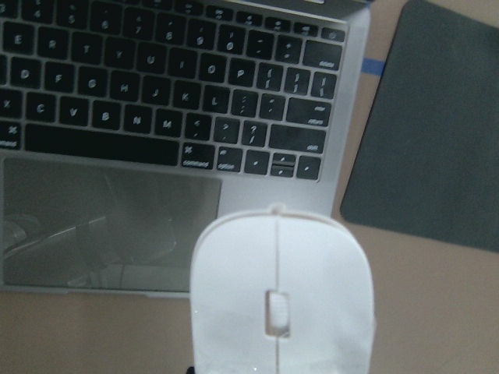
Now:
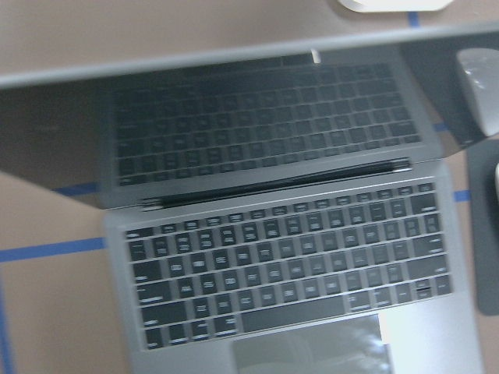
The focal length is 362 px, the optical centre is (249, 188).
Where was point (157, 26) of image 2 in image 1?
out of view
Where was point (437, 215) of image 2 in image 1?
[335, 77]
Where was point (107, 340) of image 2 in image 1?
out of view
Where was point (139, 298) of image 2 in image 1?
out of view
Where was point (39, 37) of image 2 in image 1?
out of view
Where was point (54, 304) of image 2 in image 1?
out of view
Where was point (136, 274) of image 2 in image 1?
out of view
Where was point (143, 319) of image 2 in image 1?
out of view
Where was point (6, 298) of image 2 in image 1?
out of view
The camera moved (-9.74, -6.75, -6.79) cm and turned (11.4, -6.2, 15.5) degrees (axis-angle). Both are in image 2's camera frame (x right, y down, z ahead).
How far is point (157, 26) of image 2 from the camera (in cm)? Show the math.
Same point in image 1: out of view, so can't triangulate
Depth ~ 29.8 cm
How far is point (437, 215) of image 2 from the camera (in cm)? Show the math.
Same point in image 1: (335, 77)
Lens distortion: small
With the camera's turn undone = (335, 77) rotated by (-11.4, 6.2, -15.5) degrees = (349, 126)
Parallax in y = 126 - 215 = -89 px
Pixels from centre = 126 - 188 = -62 px
Depth = (focal length * move down - pixels from centre * move ahead) / parallax = (362 * (-6.75) - (-62) * (-6.79)) / (-89) = (-2443.5 - 420.98) / (-89) = -2864.48 / (-89) = 32.2 cm
